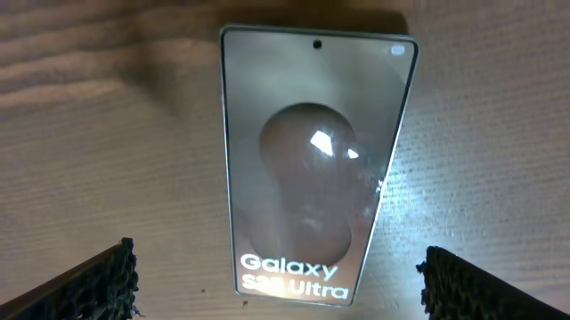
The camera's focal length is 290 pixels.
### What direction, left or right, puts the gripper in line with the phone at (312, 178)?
Right

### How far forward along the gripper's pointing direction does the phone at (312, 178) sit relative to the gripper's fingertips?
54 mm

